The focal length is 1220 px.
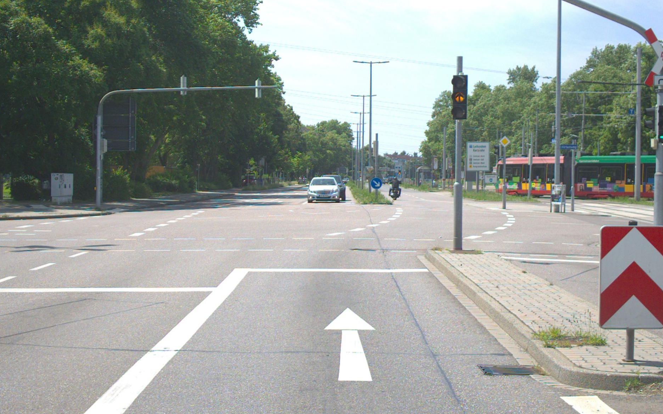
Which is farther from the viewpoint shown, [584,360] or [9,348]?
[9,348]

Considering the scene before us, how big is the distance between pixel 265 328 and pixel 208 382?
3128 mm

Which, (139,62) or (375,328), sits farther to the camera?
(139,62)

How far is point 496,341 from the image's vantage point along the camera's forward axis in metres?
11.1

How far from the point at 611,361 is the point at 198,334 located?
4.17m

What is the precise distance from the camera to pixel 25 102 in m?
56.1

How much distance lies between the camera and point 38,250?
24139 millimetres

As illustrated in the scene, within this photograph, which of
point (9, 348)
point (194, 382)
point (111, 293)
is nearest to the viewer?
point (194, 382)

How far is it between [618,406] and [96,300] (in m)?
7.99

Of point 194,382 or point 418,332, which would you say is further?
point 418,332

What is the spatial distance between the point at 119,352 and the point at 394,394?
9.65 feet

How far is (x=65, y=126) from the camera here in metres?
57.8

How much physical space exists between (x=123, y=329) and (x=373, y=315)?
109 inches

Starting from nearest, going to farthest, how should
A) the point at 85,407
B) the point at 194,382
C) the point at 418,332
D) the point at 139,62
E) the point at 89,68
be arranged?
1. the point at 85,407
2. the point at 194,382
3. the point at 418,332
4. the point at 89,68
5. the point at 139,62

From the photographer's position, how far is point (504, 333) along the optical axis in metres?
11.6

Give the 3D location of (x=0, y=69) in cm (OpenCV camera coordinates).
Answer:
(-1486, -614, 5462)

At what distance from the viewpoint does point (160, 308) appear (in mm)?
13748

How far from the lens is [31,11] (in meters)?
54.8

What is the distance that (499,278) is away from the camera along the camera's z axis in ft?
53.3

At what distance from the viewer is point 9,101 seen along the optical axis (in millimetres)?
55944

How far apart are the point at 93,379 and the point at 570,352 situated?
376cm

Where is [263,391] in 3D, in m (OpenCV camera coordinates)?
(-0.48, 1.29, 8.55)

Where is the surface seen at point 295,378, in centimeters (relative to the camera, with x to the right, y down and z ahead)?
(-27, 128, 913)
